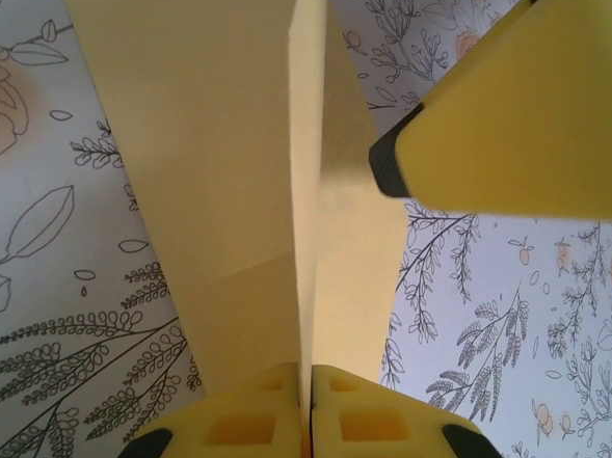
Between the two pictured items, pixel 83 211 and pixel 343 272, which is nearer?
pixel 83 211

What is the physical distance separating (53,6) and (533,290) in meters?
0.222

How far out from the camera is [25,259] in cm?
9.0

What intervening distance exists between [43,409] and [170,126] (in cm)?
7.3

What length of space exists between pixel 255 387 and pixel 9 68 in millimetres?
95

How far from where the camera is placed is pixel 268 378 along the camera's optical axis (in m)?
0.081

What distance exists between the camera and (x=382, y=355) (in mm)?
140

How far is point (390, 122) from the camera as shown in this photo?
167 mm

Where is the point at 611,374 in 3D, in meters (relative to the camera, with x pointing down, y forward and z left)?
(0.082, 0.227, -0.171)

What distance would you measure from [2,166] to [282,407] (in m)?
0.082

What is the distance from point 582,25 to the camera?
0.159 feet

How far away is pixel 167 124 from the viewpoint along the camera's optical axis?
4.20 inches

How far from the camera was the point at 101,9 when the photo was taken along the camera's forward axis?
0.108 metres

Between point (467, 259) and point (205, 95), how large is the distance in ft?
0.420

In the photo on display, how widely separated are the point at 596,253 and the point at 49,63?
289 mm

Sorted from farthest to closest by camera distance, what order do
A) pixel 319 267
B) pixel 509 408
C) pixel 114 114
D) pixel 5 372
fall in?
pixel 509 408 > pixel 319 267 > pixel 114 114 > pixel 5 372

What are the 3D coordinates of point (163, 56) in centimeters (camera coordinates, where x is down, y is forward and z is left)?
(-4.7, 10.9, 3.9)

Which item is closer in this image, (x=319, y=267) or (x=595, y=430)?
(x=319, y=267)

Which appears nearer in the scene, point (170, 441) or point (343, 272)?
point (170, 441)

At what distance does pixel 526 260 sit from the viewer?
0.203 metres

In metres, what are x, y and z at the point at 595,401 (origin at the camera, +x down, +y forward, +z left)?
(0.091, 0.212, -0.152)

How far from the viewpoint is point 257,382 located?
0.260ft

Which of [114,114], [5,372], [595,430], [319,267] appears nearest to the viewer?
[5,372]
